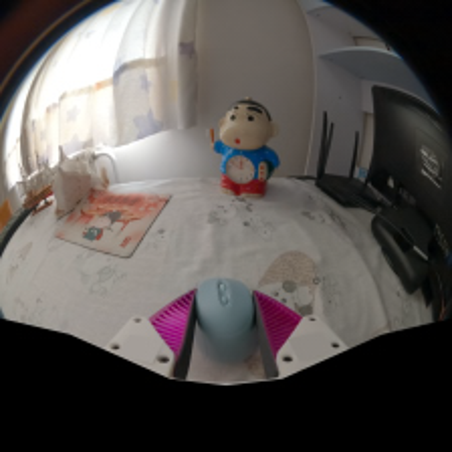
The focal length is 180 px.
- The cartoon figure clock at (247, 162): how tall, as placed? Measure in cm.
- It's 19.8 cm tall.
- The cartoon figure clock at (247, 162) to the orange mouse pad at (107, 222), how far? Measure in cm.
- Around 31.7 cm.
